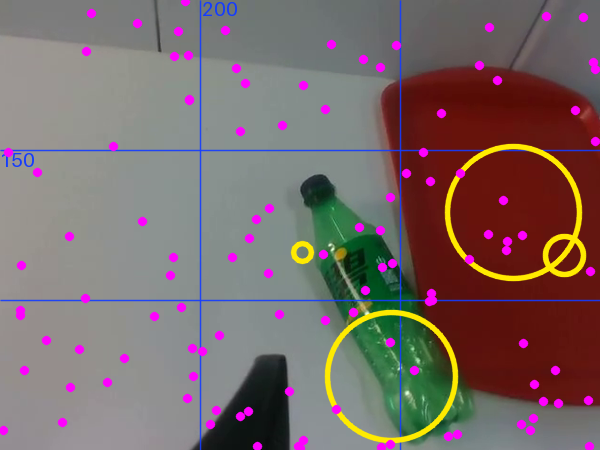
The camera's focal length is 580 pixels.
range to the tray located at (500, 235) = 0.56 m.
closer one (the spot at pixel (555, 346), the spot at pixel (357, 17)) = The spot at pixel (555, 346).
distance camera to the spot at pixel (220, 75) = 0.64 m.
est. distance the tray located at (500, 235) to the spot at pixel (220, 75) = 0.34 m.
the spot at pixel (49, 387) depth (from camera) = 0.43 m.
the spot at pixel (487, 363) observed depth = 0.48 m.
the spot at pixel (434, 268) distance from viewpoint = 0.53 m.
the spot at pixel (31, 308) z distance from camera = 0.46 m.
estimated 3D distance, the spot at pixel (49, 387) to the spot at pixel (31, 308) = 0.07 m.
